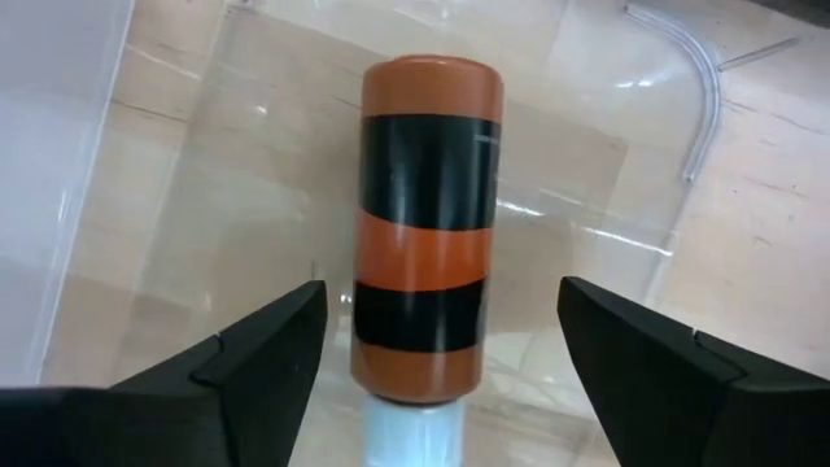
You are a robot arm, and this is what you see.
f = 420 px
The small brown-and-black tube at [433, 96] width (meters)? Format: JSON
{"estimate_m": 0.030}

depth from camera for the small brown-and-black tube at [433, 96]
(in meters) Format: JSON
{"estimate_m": 0.088}

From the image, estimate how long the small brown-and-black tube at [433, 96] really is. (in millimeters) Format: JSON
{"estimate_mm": 74}

